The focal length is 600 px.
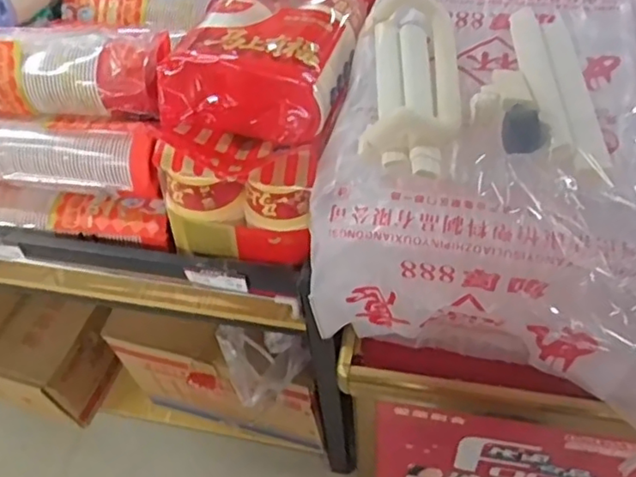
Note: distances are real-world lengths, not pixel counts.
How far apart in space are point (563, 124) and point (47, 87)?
0.721 m

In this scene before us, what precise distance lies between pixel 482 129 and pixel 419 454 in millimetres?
695

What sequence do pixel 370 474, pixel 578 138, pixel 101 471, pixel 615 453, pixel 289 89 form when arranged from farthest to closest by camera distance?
pixel 101 471 → pixel 370 474 → pixel 615 453 → pixel 289 89 → pixel 578 138

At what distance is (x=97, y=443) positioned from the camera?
1.503 metres

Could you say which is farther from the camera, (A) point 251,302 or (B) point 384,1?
(A) point 251,302

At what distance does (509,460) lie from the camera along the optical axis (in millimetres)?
1068

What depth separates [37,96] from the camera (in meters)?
0.898

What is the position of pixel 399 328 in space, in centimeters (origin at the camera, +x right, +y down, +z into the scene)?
(10.0, 10.9, 74.2)

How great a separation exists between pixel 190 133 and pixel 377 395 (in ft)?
1.579

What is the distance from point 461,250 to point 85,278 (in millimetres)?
657

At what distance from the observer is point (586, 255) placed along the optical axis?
59.3 cm

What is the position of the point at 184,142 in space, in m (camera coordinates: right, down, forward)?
(-0.178, -0.128, 0.791)

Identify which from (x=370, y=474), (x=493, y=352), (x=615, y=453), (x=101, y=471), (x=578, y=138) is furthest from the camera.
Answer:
(x=101, y=471)

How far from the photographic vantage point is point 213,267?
0.888 m

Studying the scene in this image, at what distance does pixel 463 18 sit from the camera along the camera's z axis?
0.814 m

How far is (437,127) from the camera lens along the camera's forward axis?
0.675 meters

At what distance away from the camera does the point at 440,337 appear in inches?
34.80

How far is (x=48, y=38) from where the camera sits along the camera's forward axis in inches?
35.40

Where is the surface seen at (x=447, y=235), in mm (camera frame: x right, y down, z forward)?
(136, -4, 631)

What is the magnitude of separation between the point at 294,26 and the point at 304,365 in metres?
0.577

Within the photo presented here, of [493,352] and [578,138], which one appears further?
[493,352]

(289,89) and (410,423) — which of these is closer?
(289,89)

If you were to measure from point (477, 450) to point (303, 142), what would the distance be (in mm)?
644
